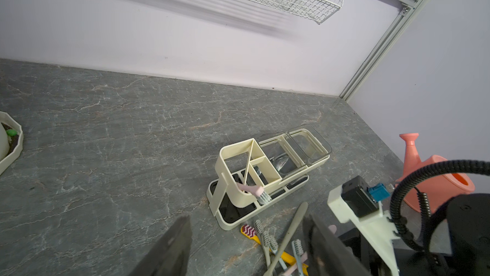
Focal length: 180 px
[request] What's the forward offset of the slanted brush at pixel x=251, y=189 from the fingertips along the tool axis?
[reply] 4.5 inches
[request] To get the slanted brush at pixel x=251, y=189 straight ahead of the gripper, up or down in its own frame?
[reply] down
